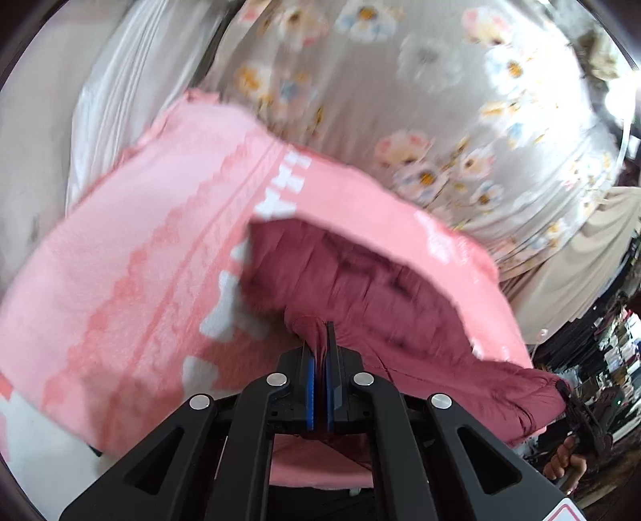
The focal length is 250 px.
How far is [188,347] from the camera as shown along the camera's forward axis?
26.6 cm

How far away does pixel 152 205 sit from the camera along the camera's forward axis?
36.9cm

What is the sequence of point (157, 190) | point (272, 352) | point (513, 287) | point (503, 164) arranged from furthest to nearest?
point (513, 287) > point (503, 164) > point (157, 190) > point (272, 352)

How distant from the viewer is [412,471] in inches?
1.60

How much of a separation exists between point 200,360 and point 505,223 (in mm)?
1256

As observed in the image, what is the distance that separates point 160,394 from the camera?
212mm

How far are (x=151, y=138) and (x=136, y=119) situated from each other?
0.075m

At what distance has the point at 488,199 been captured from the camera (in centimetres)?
87.4

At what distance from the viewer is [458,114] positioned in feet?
2.017

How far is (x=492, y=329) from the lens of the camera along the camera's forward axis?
2.286 ft

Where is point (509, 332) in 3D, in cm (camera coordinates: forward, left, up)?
(76.9, -75.5, -25.3)

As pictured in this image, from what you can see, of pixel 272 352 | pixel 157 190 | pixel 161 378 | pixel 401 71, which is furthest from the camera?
pixel 401 71

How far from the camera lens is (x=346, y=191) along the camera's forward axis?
2.519 feet

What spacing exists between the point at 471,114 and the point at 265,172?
2.326ft

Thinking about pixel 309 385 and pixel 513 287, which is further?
pixel 513 287

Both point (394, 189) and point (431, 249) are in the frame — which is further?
point (394, 189)

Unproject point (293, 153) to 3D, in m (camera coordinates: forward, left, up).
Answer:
(0.761, 0.094, 0.386)

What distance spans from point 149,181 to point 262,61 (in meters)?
0.514

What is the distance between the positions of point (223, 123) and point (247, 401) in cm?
71.0

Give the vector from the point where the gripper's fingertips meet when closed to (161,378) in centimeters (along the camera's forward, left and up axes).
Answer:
(9.3, 18.7, -9.2)

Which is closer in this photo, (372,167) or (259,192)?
(259,192)

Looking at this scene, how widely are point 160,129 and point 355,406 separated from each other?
27.83 inches

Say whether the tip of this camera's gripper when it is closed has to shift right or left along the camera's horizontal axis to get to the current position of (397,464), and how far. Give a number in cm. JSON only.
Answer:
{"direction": "right", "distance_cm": 1.8}

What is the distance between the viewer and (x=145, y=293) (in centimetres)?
27.7

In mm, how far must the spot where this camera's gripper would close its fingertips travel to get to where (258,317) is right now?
238

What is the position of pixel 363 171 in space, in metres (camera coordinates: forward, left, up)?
(0.874, -0.154, 0.366)

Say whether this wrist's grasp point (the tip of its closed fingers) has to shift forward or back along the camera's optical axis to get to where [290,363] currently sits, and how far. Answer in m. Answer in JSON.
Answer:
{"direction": "back", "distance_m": 0.042}
